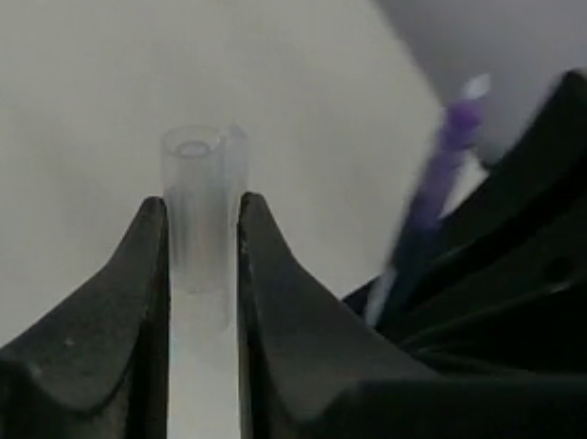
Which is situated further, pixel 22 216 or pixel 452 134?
pixel 22 216

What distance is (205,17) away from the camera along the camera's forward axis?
59.7cm

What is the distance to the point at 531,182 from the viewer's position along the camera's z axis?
25.4 cm

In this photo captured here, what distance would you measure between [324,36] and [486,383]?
0.672m

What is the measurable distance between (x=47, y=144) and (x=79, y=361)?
41.6 centimetres

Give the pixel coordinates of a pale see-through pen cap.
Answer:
(203, 203)

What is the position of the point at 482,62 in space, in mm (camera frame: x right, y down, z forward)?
(176, -149, 786)

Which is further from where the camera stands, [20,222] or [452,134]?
[20,222]

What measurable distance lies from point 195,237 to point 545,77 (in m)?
0.673

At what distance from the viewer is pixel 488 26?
0.762 m

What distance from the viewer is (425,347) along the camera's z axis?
25.2 centimetres

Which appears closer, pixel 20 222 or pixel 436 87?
pixel 20 222

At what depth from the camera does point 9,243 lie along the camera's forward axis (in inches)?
17.30

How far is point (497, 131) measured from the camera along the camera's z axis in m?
0.819

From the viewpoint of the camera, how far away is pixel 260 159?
1.947 ft

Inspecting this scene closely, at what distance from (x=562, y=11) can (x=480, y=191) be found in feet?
1.719

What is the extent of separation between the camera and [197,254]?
153 mm

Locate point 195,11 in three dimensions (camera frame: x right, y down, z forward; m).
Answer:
(-0.072, -0.152, 0.591)
